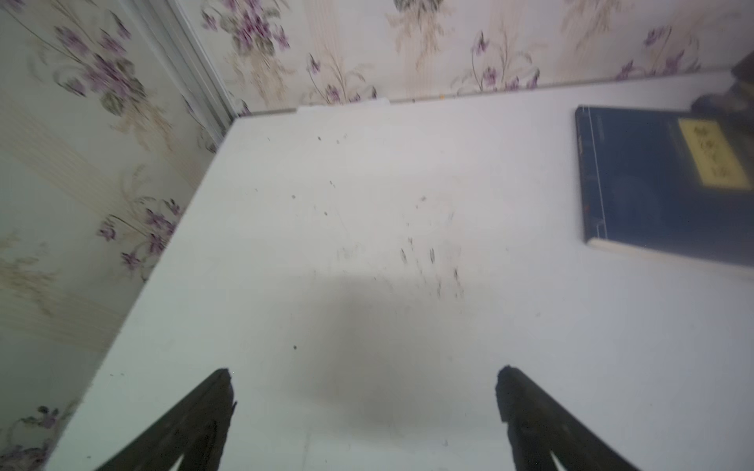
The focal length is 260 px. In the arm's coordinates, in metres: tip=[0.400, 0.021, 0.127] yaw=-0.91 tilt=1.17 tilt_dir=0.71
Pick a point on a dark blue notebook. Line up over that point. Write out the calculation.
Dark blue notebook: pixel (652, 183)
Going straight down, the gripper lands at: (391, 420)
Gap right in the image ≈ 0.240 m
Gap up in the image ≈ 0.158 m
Image right, in the arm's axes = (cos(yaw), sin(yaw)) = (cos(-0.91), sin(-0.91)) = (0.614, -0.790)
Image up, in the arm's axes = (-sin(yaw), cos(yaw)) = (0.790, 0.614)
Move = gap right × image right + gap up × image up = 0.240 × (0.614, -0.790) + 0.158 × (0.790, 0.614) = (0.272, -0.093) m
New position = tip + move = (0.400, 0.021) + (0.272, -0.093) = (0.672, -0.072) m
Length of the move = √(0.272² + (-0.093)²) = 0.287 m
Already lined up (within 0.02 m)? 0.287 ≥ 0.02, so no
